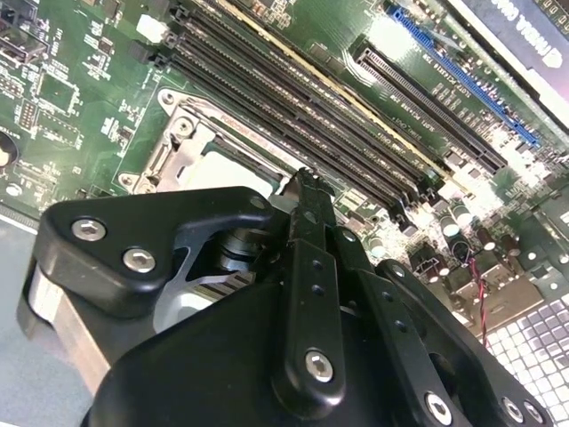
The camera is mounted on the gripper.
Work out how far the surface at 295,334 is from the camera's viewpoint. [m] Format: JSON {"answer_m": 0.066}
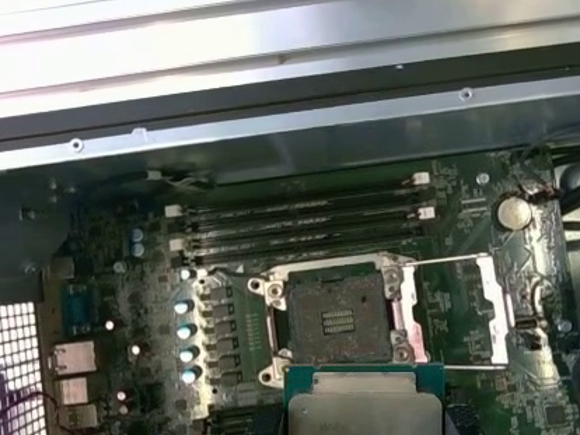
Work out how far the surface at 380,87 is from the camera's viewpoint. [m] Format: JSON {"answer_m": 0.192}
